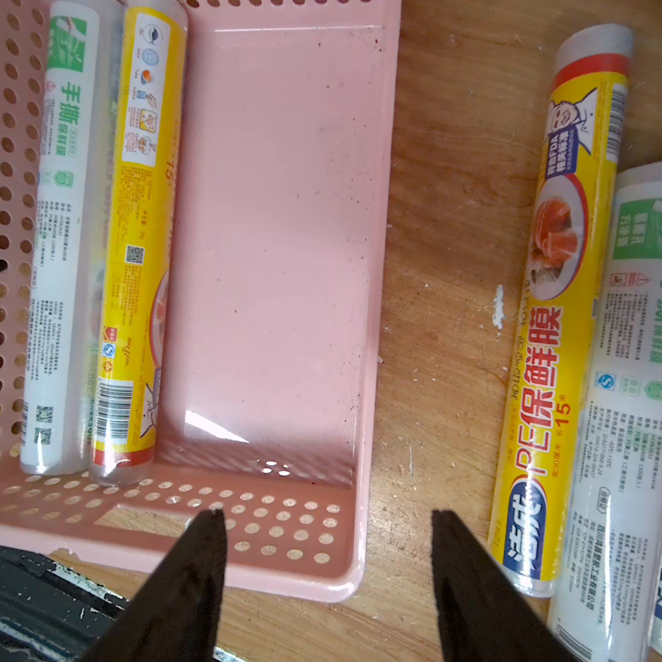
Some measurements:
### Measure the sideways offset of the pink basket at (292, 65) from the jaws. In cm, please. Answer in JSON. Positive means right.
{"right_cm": -3.4}

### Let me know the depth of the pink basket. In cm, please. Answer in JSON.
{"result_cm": 26.8}

